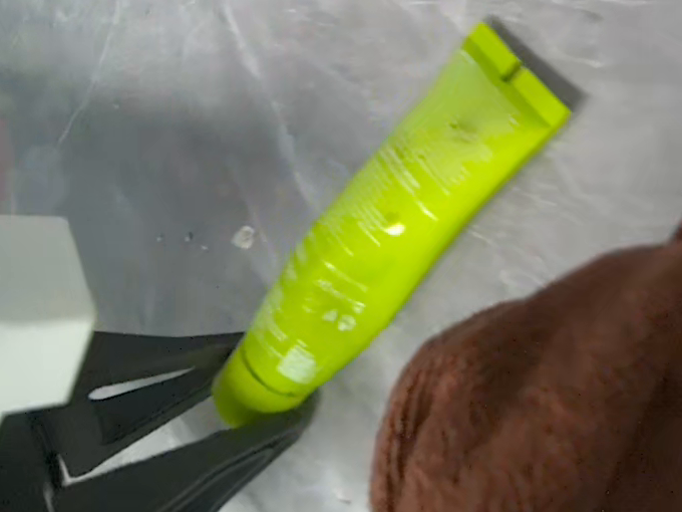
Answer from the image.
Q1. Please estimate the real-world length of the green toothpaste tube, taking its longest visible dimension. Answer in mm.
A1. It comes to about 153 mm.

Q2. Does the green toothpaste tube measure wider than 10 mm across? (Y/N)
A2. Y.

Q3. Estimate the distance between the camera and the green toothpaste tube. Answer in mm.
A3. It's roughly 197 mm from the lens.

